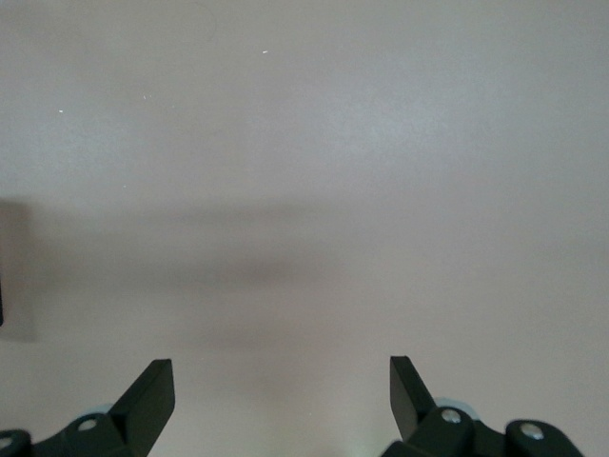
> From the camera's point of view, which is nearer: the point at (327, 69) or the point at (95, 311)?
point at (327, 69)
